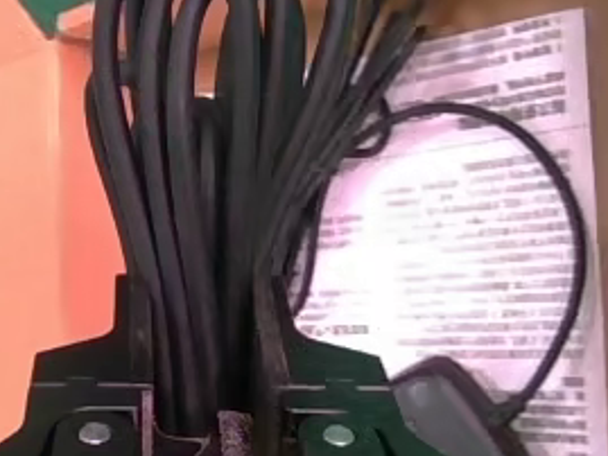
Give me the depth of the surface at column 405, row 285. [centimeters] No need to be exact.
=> 30
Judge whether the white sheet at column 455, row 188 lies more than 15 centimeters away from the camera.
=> yes
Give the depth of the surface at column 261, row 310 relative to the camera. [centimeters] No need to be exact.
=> 15
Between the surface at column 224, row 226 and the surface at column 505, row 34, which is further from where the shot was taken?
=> surface at column 505, row 34
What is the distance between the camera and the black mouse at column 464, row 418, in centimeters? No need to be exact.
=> 28
